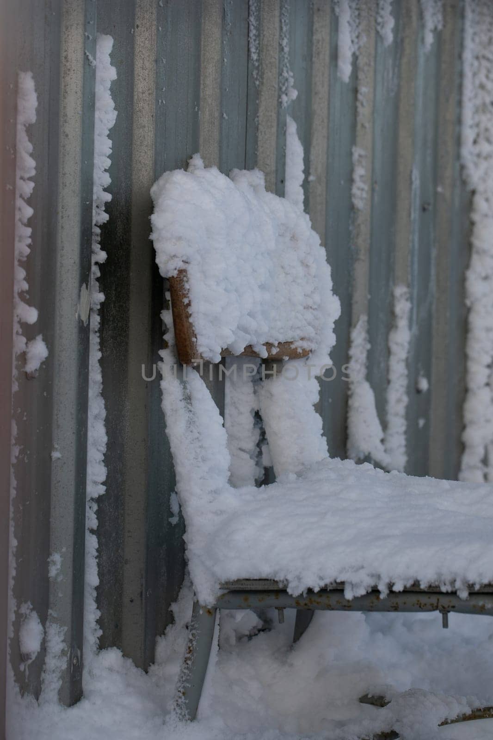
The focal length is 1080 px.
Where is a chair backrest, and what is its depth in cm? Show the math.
Pixel: (240, 267)
Edge pixels: (172, 172), (324, 360)
Size in pixels = sqrt((324 - 172)^2 + (360 - 172)^2) = 242 px
Physical size ≈ 38.0 cm
Depth = focal length * physical size / size in pixels = 1080 * 38.0 / 242 = 169.6 cm
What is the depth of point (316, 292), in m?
1.89
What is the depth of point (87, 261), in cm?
168.1
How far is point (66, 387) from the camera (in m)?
1.64
